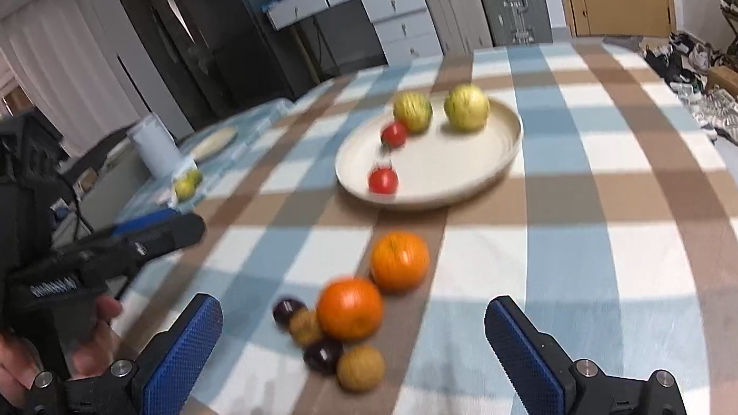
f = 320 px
Is the breadth of the small orange fruit at (348, 308) smaller than 2 cm? (yes/no) -> no
What's the depth to the tomato at (384, 178)? -> 29.2 cm
How distant is the plate at (442, 166) from the brown fruit at (360, 370)? -> 21.5 cm
